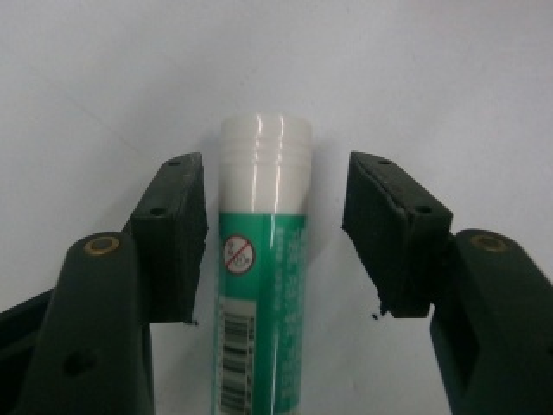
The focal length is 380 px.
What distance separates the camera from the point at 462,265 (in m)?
0.07

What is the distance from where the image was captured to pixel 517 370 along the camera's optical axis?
0.164ft

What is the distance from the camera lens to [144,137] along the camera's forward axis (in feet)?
0.39

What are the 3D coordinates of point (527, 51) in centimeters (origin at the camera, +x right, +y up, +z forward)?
(8.1, 5.1, 12.5)

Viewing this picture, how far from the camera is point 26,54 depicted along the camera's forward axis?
0.12 meters

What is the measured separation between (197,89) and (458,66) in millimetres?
84

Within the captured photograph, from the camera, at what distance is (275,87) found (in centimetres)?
12.1

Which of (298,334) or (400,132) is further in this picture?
(400,132)

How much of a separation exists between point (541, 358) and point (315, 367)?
7.8cm

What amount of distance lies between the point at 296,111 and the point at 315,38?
25 mm

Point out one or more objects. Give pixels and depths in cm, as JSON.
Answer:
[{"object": "green glue stick", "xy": [261, 251], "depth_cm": 9.5}]

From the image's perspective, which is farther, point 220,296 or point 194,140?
point 194,140

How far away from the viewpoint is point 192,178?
0.10 metres

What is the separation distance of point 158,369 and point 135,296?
68mm

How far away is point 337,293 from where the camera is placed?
0.12m

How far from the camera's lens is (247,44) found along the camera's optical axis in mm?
121

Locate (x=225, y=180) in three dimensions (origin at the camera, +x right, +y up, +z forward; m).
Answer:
(-0.014, 0.007, 0.099)

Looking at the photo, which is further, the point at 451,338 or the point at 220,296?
the point at 220,296
